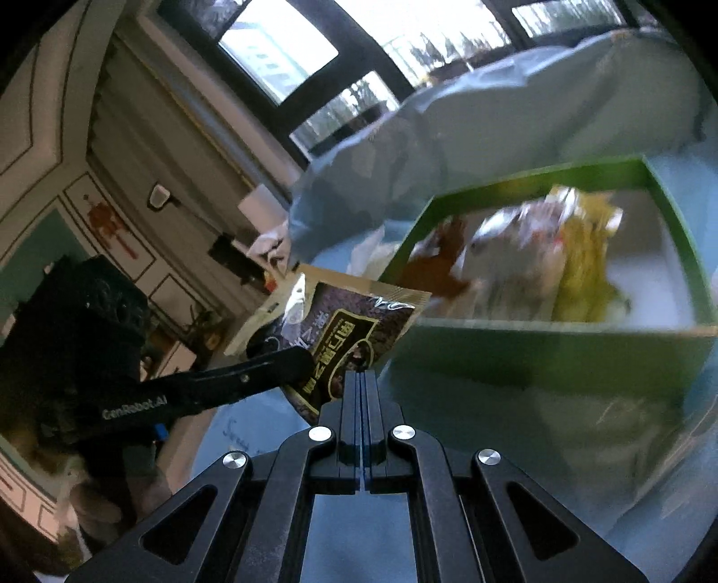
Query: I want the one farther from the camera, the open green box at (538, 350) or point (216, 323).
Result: point (216, 323)
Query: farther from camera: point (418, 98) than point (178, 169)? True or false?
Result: false
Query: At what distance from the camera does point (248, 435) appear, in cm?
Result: 31.9 centimeters
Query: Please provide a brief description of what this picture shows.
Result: Black robotic grippers are at work in a room with windows, one of them by a dark snack packet, near an open box containing other packages on a blue-covered surface.
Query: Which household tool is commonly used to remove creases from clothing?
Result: An iron.
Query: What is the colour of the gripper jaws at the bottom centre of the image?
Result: Black.
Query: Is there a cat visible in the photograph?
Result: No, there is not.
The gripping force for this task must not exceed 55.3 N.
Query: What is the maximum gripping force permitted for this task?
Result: 55.3 N.
